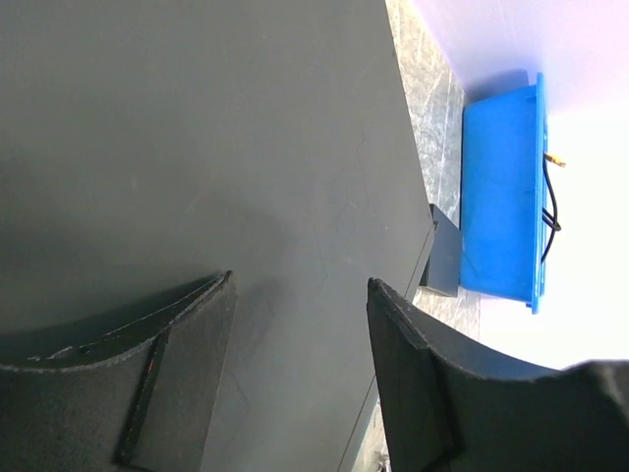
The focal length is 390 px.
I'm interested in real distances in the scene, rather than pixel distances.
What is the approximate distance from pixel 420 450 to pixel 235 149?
12.1 centimetres

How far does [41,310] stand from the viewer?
0.096m

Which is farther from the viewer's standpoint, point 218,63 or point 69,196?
point 218,63

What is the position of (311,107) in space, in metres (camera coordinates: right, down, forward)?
(-0.001, -0.067, 0.198)

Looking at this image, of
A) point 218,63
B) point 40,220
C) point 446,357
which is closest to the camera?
point 446,357

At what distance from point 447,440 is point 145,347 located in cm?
6.0

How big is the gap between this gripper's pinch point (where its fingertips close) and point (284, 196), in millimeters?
49

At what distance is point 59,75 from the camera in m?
0.098

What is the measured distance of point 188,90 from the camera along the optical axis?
13.3 cm

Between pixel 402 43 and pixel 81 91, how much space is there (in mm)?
407

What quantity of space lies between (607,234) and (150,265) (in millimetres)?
943

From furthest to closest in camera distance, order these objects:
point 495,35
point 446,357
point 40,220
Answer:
1. point 495,35
2. point 40,220
3. point 446,357

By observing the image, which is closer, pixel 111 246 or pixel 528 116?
pixel 111 246

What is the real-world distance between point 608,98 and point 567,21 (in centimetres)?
35.5

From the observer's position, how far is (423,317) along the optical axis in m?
0.102

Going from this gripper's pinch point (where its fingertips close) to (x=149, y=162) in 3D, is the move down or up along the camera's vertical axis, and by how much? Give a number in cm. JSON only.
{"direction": "up", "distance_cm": 4.2}

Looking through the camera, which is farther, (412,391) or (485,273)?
(485,273)

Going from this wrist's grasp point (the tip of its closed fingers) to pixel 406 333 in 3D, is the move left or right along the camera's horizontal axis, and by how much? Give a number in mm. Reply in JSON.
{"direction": "right", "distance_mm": 28}

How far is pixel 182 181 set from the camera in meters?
0.132

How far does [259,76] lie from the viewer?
0.165 metres

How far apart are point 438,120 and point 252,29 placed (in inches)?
18.03

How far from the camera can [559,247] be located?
83.6 cm

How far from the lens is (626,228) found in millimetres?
775

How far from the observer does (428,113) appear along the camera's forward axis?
516 mm

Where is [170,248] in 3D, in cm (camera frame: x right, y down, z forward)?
(-4.8, 0.3, 12.9)

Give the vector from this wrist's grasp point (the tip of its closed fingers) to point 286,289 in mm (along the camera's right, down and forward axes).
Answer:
(-7, 7, 35)

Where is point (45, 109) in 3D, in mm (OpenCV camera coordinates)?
(-67, -32, 95)
